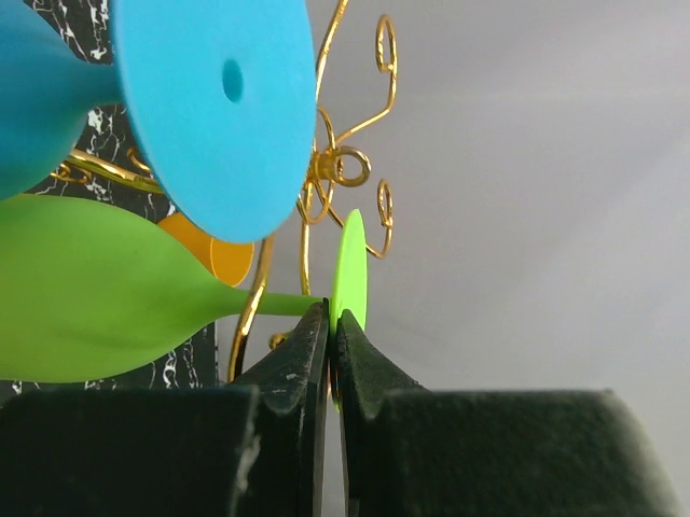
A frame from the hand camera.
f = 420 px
Q: Distance from point x=72, y=44 to point x=661, y=299, in inches?
A: 29.6 inches
Q: Distance from point x=320, y=310 to point x=160, y=306, in inches?
A: 2.5 inches
Q: Distance from point x=580, y=215 to point x=163, y=52, in inches?
A: 24.0 inches
Q: In this picture, how far from the camera is point x=146, y=269, in inches?
A: 6.1 inches
Q: From this vantage point, how far off is point x=72, y=44, in inches?
A: 16.6 inches
Q: Find how much deeper point x=160, y=306 is than point x=163, y=52 in this image. I need it in inches.
A: 3.3 inches
